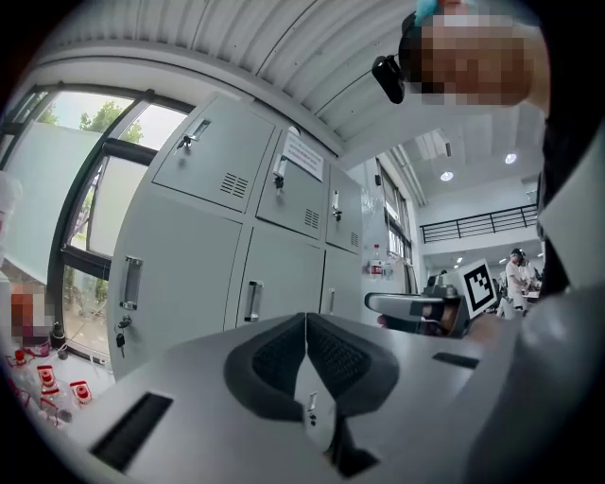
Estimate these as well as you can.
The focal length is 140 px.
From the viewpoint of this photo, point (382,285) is 74.9 cm away.
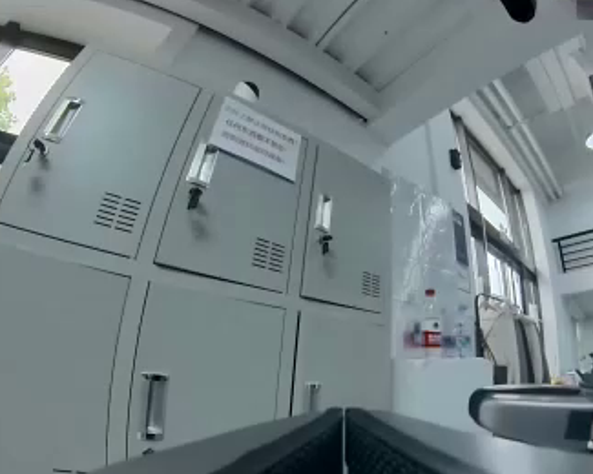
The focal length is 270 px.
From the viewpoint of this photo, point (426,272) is 87.4 cm away.
